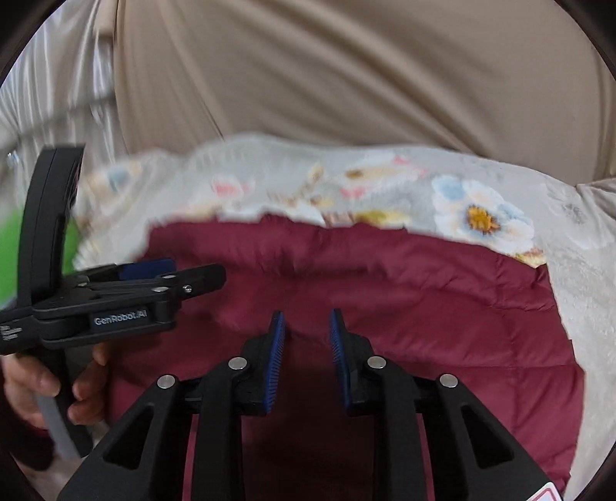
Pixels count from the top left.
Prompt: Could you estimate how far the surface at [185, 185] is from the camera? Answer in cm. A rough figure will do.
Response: Around 50 centimetres

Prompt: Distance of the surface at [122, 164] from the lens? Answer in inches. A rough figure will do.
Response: Around 20 inches

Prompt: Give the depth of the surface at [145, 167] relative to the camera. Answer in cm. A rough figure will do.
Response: Around 55 centimetres

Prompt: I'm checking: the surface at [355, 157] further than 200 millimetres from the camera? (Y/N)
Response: Y

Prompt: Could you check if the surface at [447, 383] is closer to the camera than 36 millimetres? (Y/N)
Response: N

